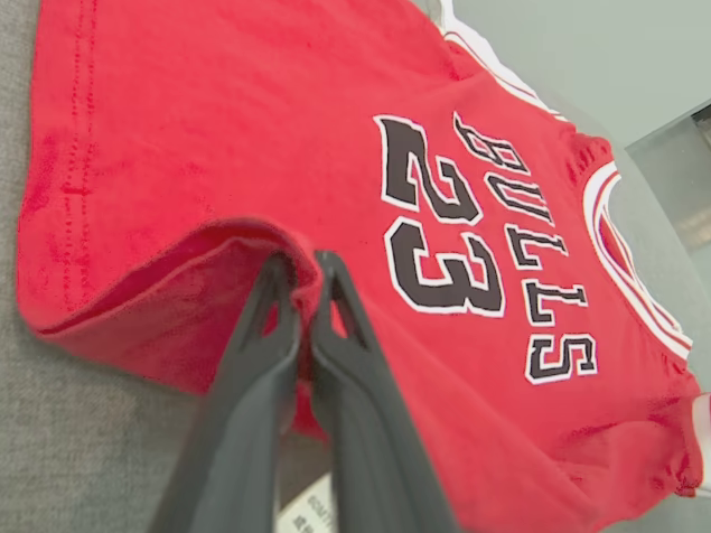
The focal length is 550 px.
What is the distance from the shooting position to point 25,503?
4.51 inches

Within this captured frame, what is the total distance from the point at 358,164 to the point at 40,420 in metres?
0.158

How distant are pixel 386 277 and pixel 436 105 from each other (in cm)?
12.4

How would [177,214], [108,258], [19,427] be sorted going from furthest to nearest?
[177,214] > [108,258] > [19,427]

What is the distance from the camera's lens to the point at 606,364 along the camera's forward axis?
1.049 ft

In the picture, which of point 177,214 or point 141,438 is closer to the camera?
point 141,438

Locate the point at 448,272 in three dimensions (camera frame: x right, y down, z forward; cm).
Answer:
(4.1, 0.2, 25.2)

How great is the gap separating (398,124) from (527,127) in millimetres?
160

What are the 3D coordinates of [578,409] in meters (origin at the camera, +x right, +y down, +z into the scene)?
(0.109, 0.070, 0.288)

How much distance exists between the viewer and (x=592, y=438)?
0.916ft

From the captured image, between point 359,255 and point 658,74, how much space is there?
102.7 cm

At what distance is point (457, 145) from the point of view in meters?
0.309

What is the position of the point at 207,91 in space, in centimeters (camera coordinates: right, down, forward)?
(-5.5, -6.6, 19.8)

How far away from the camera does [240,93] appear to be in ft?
0.687

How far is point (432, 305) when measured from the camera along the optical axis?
0.771ft

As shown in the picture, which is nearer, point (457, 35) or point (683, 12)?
point (457, 35)

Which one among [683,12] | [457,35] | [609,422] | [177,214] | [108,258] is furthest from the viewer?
[683,12]

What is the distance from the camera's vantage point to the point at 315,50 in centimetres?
25.4

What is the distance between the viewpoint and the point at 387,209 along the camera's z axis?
238mm

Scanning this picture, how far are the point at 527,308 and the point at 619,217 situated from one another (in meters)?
0.248

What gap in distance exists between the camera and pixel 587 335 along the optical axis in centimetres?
31.7

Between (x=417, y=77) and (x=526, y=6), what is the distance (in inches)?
24.81

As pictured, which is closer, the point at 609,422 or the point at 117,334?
the point at 117,334
